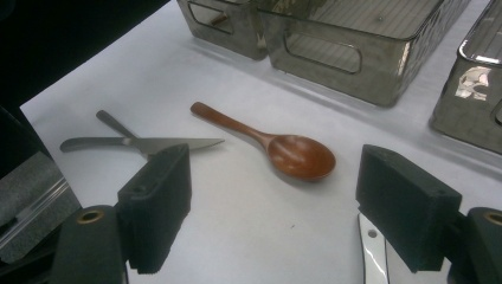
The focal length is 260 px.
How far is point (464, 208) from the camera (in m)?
0.182
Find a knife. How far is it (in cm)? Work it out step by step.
Position in the image: (372, 237)
Opposite edges: (363, 249), (385, 247)
Span in pixels = sqrt((385 - 363)**2 + (249 - 247)**2) = 22 px
Physical span ~ 1.5 cm
Depth = focal length * physical span / span in pixels = 260 * 1.5 / 22 = 17.7 cm
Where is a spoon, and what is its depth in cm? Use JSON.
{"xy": [300, 156], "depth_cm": 22.0}
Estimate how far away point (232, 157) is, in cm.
25.8
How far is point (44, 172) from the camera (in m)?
1.303
